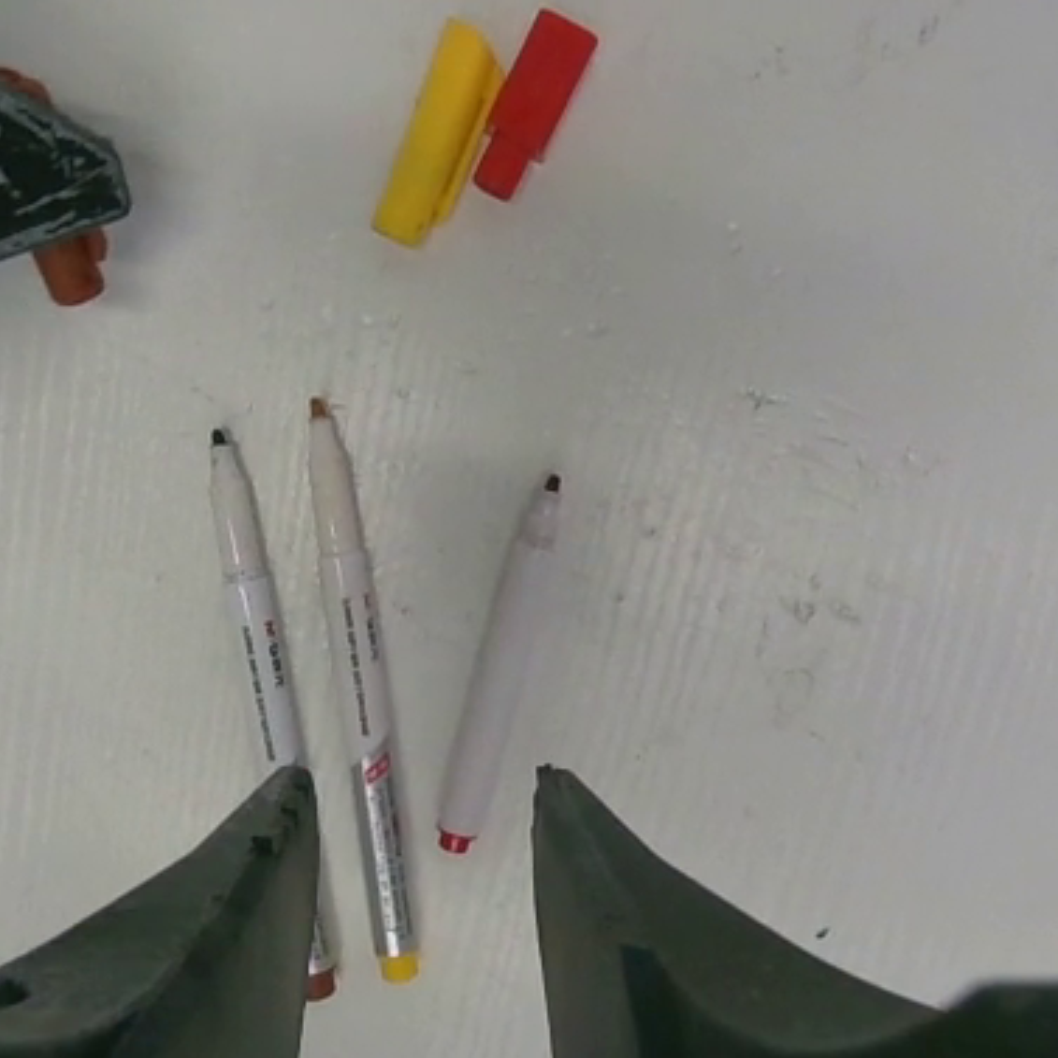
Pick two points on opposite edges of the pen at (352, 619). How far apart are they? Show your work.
True size ~ 13.4 cm
Edges: (320, 399), (406, 982)
Apparent size = sqrt((406 - 320)**2 + (982 - 399)**2) = 589 px
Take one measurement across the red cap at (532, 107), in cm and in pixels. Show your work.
True size ~ 1.3 cm
Edges: (499, 92), (560, 121)
Apparent size = sqrt((560 - 499)**2 + (121 - 92)**2) = 68 px
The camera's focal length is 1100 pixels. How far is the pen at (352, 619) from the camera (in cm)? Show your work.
Depth = focal length * true size / apparent size = 1100 * 13.4 / 589 = 25.0 cm
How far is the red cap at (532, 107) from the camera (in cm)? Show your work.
Depth = focal length * true size / apparent size = 1100 * 1.3 / 68 = 21.0 cm
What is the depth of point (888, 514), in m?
0.233
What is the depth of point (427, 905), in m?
0.257
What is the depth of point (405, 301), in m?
0.231
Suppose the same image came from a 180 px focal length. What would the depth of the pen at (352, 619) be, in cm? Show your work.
Depth = focal length * true size / apparent size = 180 * 13.4 / 589 = 4.1 cm
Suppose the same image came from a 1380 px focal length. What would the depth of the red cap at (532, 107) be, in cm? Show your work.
Depth = focal length * true size / apparent size = 1380 * 1.3 / 68 = 26.4 cm
